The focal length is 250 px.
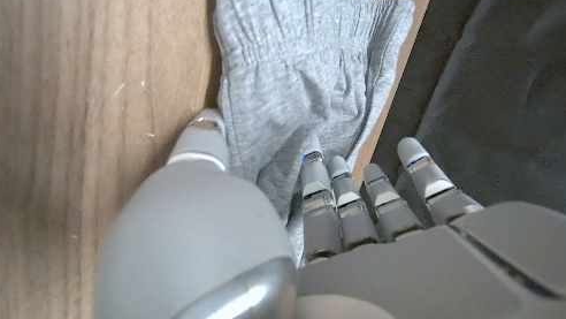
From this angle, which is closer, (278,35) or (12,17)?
(12,17)

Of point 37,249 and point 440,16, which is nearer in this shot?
point 37,249

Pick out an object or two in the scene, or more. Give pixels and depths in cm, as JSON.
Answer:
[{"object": "grey cloth", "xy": [288, 74], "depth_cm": 14.3}]

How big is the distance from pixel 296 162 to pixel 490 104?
33.2 centimetres

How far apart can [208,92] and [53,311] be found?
0.396 ft

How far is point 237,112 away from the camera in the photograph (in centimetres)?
13.4

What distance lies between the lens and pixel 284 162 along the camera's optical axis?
15.5cm

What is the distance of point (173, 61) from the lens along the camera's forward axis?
0.416ft

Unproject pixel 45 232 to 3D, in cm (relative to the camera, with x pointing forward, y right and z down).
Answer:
(10.4, -9.7, 2.8)

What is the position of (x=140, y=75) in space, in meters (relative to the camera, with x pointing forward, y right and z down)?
(0.118, -0.062, -0.033)

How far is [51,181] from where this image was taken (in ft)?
0.33

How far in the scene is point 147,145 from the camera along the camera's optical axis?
12.8 centimetres

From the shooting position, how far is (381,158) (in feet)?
1.37

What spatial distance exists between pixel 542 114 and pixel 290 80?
0.35 meters

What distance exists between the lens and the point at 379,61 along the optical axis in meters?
0.20

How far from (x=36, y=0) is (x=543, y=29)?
46.3 cm

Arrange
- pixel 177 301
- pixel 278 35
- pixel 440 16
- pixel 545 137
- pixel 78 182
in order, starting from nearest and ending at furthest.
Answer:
pixel 177 301 → pixel 78 182 → pixel 278 35 → pixel 545 137 → pixel 440 16

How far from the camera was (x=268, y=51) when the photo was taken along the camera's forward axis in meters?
0.13
